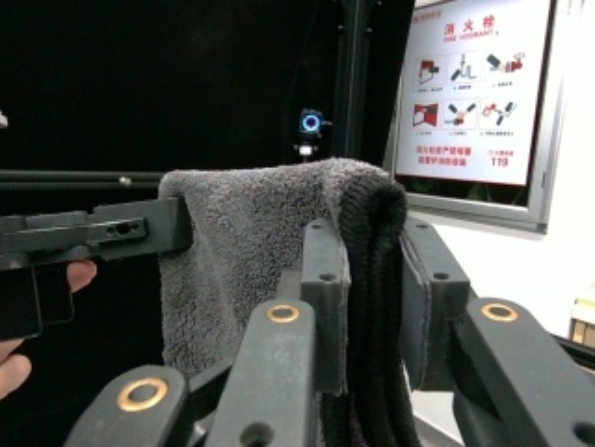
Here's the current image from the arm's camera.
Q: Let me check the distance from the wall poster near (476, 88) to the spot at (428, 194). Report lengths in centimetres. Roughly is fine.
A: From the wall poster near (476, 88) to the spot at (428, 194) it is 39 cm.
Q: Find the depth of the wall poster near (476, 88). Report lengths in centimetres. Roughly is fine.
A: In camera coordinates, the wall poster near (476, 88) has a depth of 126 cm.
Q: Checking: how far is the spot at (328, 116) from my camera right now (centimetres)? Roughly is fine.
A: From the lens, the spot at (328, 116) is about 140 cm away.
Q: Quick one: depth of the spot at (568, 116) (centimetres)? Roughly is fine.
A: In this image, the depth of the spot at (568, 116) is roughly 110 cm.
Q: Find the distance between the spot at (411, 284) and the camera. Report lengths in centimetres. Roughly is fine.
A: The spot at (411, 284) is at a depth of 8 cm.
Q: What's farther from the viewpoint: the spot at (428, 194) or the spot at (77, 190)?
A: When the spot at (428, 194) and the spot at (77, 190) are compared by camera distance, the farther is the spot at (428, 194).
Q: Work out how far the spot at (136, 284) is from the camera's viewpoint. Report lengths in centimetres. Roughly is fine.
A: The depth of the spot at (136, 284) is 121 cm.
